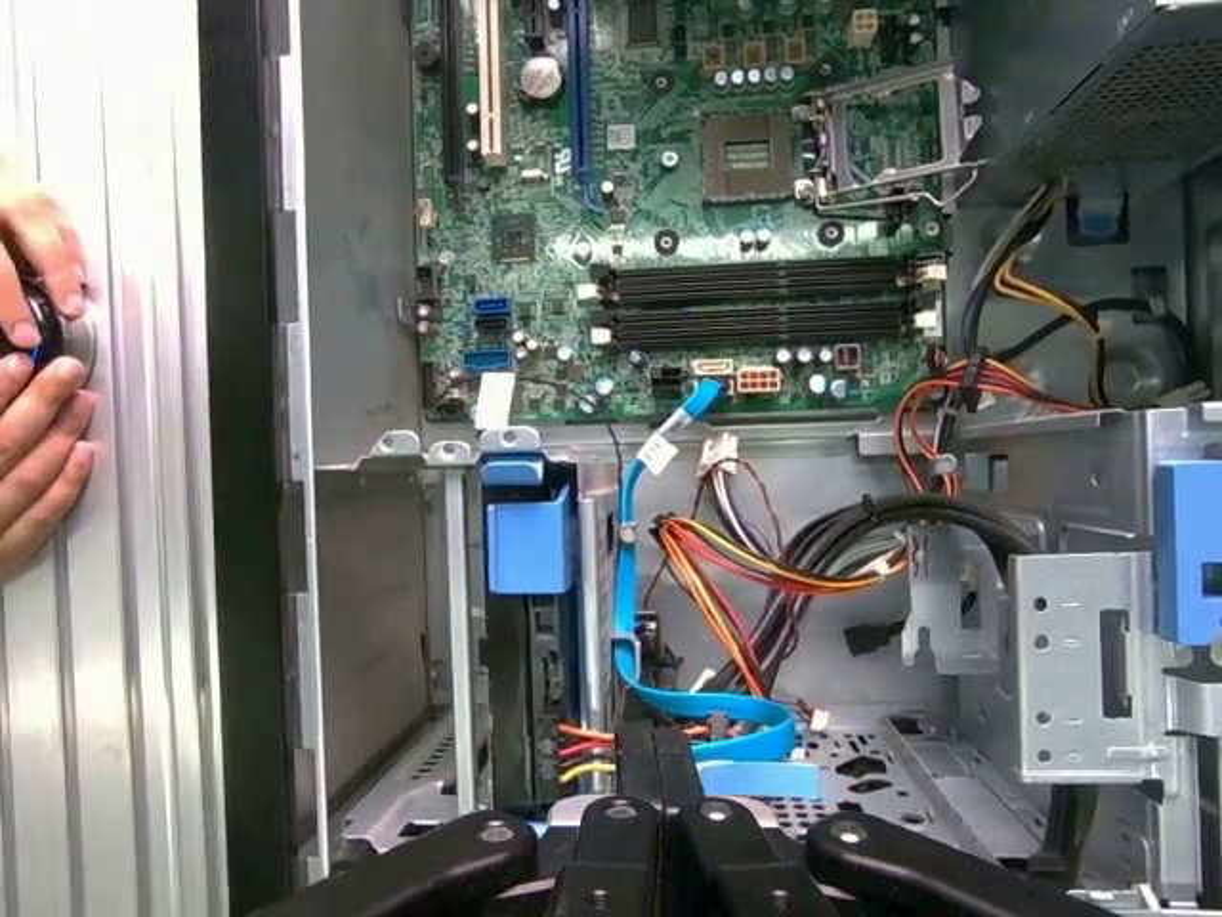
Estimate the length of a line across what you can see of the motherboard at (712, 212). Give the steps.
Actual size ≈ 24.2 cm
Endpoints: (417, 212), (942, 212)
Size in the image = 942 - 417 = 525 px
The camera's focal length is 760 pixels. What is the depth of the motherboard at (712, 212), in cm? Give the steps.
Distance = focal length × actual size / size in the image = 760 × 24.2 / 525 = 35.0 cm
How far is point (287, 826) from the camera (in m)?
0.21
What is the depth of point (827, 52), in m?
0.34
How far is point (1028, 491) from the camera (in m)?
0.27
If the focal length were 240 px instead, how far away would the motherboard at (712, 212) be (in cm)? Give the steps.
Distance = focal length × actual size / size in the image = 240 × 24.2 / 525 = 11.1 cm
